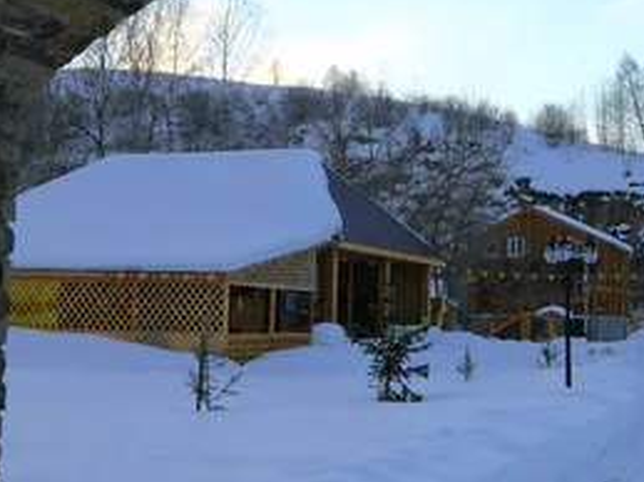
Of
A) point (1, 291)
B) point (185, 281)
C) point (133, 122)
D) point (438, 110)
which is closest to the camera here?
point (1, 291)

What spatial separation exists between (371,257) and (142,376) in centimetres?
1072

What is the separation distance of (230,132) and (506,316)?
56.9 feet

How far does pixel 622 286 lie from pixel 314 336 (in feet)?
79.7

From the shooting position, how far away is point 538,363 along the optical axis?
25.6 metres

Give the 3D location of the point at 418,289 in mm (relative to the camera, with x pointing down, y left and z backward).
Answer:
(1392, -2809, -31562)

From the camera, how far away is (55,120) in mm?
43986

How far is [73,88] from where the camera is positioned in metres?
47.2

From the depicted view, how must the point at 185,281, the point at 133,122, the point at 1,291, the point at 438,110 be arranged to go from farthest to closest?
the point at 438,110
the point at 133,122
the point at 185,281
the point at 1,291

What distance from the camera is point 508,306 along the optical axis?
43766 millimetres

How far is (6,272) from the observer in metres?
5.66

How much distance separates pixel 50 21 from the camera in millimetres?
5331

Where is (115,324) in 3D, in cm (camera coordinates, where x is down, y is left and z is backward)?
(165, 414, -2316)

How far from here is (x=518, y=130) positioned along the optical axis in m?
78.4

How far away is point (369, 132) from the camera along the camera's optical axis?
163ft

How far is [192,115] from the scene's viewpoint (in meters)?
48.7

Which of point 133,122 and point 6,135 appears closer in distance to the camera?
point 6,135

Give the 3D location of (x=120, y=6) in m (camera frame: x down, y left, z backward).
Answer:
(-1.16, 0.99, -5.46)

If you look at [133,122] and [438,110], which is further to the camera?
[438,110]

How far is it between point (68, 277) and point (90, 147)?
23.3 metres

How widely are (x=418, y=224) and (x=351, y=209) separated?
1701 centimetres

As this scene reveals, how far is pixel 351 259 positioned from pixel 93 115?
64.0ft

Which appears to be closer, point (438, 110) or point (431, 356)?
point (431, 356)
